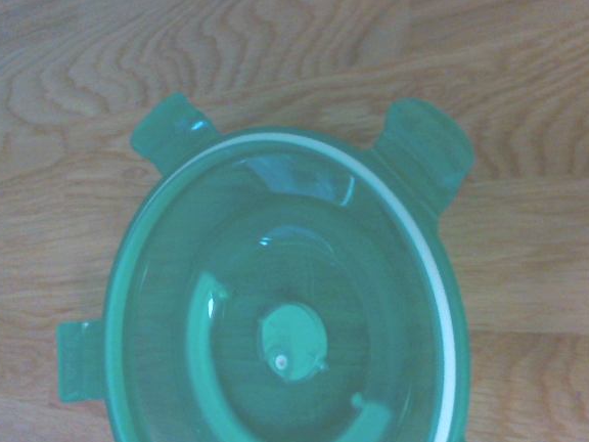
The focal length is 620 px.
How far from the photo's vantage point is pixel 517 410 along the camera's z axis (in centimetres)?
20.4

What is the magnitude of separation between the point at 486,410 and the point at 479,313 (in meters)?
0.032

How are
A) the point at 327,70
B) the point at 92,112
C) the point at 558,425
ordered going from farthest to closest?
the point at 92,112 > the point at 327,70 > the point at 558,425

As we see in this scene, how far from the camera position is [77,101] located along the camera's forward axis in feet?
1.120

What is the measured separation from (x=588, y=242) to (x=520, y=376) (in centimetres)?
4.8

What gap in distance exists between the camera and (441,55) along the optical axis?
23.1 centimetres

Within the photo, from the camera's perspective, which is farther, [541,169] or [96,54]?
[96,54]

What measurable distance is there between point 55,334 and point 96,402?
0.047 m

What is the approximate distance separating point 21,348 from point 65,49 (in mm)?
168

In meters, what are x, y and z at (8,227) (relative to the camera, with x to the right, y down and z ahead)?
(-0.166, 0.004, 0.364)

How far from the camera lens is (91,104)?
33.5cm

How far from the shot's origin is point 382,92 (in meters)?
0.243

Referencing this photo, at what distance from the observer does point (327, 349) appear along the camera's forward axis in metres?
0.230

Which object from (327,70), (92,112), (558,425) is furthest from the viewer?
(92,112)

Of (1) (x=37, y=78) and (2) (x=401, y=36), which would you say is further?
(1) (x=37, y=78)

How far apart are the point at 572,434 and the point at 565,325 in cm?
3.3

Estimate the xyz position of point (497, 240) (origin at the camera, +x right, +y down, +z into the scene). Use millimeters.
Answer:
(70, 7, 213)

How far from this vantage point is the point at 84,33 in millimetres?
343

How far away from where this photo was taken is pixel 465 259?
0.716ft

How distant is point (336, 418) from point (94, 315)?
0.498 feet

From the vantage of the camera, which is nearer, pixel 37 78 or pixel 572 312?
pixel 572 312

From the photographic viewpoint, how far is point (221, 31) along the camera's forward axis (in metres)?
0.291

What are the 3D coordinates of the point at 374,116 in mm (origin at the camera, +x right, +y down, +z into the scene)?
(31, -41, 243)
